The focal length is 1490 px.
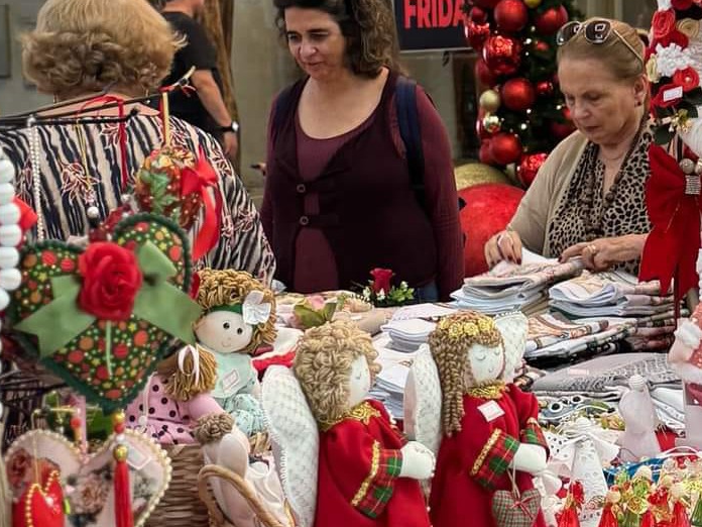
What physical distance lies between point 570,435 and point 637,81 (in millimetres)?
1332

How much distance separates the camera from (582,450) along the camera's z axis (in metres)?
2.39

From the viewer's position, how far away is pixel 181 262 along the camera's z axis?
159cm

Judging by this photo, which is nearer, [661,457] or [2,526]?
[2,526]

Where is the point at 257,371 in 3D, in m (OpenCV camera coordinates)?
(-0.16, 0.18, 2.58)

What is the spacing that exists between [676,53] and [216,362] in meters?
1.23

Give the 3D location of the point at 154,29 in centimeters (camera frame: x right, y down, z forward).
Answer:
(-40, -48, 307)

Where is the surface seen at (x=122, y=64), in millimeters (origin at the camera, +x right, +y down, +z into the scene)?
(-460, -401, 3023)

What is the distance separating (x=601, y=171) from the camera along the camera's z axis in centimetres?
375

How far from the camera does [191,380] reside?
2.19 meters

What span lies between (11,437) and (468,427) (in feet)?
2.07

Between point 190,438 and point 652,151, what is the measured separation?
131 cm

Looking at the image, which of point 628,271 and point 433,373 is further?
point 628,271

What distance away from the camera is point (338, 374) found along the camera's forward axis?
183 cm

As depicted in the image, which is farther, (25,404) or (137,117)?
(137,117)

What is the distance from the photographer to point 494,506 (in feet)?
6.31

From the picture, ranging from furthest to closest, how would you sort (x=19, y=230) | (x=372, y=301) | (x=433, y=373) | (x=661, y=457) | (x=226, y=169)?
1. (x=372, y=301)
2. (x=226, y=169)
3. (x=661, y=457)
4. (x=433, y=373)
5. (x=19, y=230)

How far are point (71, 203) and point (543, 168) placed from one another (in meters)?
1.64

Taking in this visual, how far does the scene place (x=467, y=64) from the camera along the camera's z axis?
311 inches

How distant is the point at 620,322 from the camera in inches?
126

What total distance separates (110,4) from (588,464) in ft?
4.47

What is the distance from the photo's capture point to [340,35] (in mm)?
3915

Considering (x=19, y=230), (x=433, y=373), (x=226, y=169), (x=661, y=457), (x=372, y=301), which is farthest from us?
(x=372, y=301)
